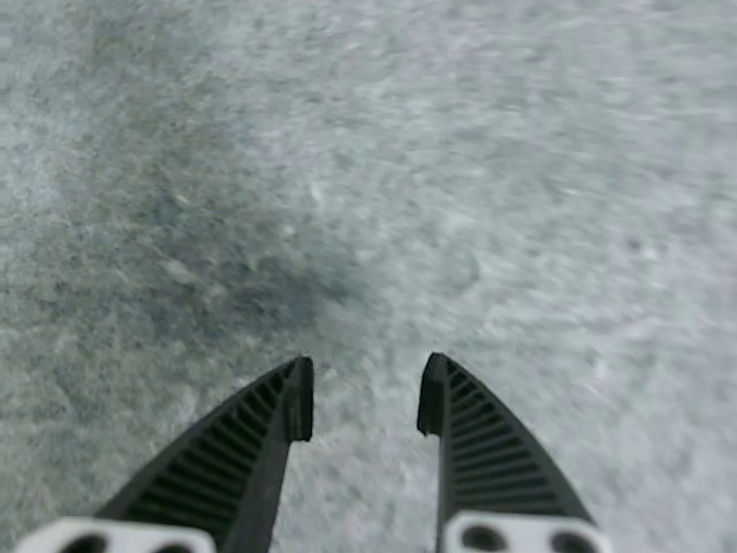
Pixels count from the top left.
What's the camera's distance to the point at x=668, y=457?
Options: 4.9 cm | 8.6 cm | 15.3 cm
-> 15.3 cm
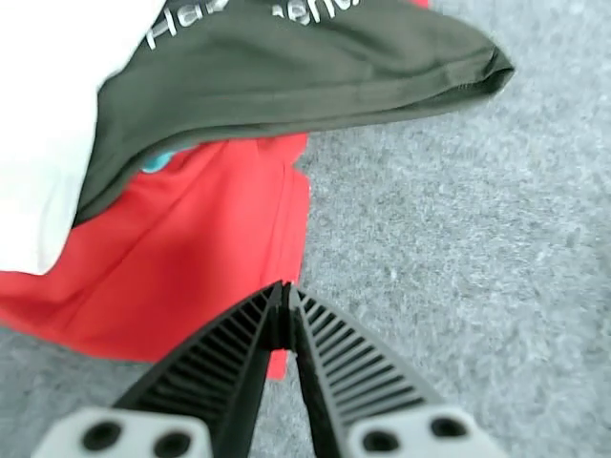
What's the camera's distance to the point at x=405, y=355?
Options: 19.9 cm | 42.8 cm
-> 19.9 cm
